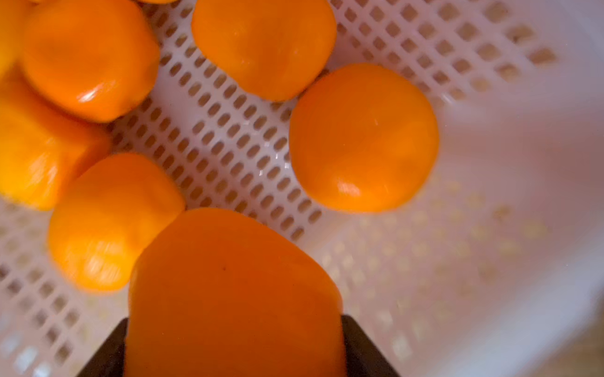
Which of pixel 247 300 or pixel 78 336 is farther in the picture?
pixel 78 336

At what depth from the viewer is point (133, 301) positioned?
76 mm

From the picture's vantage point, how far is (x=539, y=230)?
126 millimetres

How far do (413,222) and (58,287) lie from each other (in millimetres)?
202

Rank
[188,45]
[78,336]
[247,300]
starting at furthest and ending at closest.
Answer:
[188,45], [78,336], [247,300]

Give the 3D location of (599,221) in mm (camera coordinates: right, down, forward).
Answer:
(90, 8, 121)

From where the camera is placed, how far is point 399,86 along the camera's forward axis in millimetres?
161

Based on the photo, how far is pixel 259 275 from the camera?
80 millimetres

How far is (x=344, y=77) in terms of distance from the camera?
0.539 feet

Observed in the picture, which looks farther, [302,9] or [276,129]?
[276,129]

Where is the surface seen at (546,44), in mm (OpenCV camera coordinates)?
(78, -45, 118)

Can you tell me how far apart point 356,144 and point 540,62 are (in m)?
0.07

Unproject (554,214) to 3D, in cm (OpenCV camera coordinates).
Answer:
(8.1, 0.7, 12.5)

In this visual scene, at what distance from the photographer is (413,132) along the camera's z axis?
16.0 cm

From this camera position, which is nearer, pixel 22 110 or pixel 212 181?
pixel 22 110

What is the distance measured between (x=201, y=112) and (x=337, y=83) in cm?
9.5

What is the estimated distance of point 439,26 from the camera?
136mm

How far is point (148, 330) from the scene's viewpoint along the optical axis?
0.07 meters

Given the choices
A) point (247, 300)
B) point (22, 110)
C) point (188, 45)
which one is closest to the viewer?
point (247, 300)

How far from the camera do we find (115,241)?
149 mm

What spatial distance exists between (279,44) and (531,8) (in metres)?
0.09

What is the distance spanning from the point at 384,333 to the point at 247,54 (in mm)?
128

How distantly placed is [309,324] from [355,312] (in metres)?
0.09
